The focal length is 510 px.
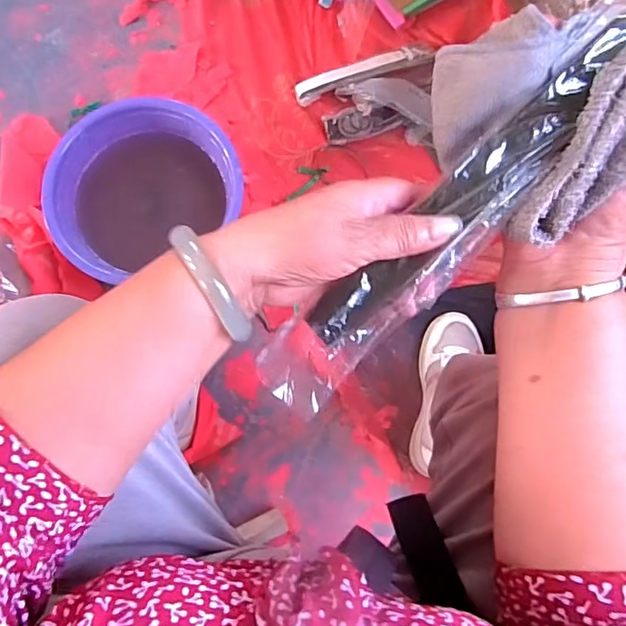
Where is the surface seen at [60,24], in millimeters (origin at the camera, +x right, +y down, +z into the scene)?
(-474, -539, 886)

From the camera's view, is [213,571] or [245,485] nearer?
[213,571]

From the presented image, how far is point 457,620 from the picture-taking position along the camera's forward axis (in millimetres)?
279

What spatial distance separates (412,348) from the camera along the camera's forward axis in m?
0.831

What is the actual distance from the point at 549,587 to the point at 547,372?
0.112 metres

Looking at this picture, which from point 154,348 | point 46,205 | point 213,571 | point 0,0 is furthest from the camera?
point 0,0

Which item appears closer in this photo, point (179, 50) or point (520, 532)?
point (520, 532)

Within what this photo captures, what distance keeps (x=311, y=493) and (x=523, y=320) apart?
0.573 meters

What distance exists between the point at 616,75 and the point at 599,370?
15.7cm

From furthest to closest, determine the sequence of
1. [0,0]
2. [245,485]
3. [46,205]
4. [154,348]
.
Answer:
1. [0,0]
2. [245,485]
3. [46,205]
4. [154,348]

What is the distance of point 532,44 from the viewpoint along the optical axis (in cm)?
27.8

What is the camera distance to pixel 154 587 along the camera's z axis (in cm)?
27.3

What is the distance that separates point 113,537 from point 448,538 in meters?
0.245

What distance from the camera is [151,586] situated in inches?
10.81

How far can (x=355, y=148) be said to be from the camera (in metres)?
0.883

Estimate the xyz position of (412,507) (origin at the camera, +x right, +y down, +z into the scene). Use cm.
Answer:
(7.4, 14.9, 41.6)

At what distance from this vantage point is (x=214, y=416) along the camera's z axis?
771 millimetres

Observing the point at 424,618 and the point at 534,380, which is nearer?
the point at 424,618

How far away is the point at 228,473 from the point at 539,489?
566 mm

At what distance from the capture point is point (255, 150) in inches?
34.23

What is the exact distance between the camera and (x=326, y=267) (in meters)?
0.276

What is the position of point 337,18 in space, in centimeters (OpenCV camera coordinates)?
(4.0, -53.9, 91.5)

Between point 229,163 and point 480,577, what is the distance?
23.64 inches
